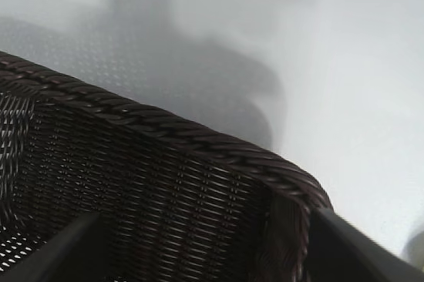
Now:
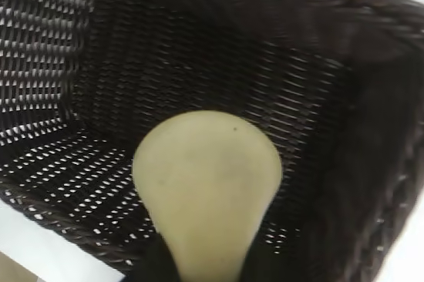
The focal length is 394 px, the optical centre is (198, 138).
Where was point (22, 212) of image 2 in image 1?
out of view
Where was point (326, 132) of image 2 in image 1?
[246, 236]
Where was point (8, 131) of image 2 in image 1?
out of view
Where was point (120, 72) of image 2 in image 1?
[59, 176]
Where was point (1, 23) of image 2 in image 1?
out of view
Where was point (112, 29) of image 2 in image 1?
[51, 137]
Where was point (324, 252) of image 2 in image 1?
out of view
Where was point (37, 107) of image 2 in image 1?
out of view
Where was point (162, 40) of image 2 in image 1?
[98, 148]
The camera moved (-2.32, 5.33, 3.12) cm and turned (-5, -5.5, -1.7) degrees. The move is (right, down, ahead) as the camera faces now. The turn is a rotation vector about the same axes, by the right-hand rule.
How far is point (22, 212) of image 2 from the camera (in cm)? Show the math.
Match in image 1: out of view, so can't triangulate
Depth ≈ 26.5 cm
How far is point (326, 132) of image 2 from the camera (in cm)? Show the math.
Match in image 1: (246, 236)
Lens distortion: small
With the camera's turn undone = (246, 236) rotated by (5, 5.5, 1.7) degrees = (281, 203)
Shift in y = 203 − 132 = 71 px
Pixels from centre = 203 − 138 = 65 px
Depth = (focal length × move down − pixels from centre × move ahead) / shift = (394 × 5.33 − 65 × 3.12) / 71 = (2100.02 − 202.8) / 71 = 1897.22 / 71 = 26.7 cm
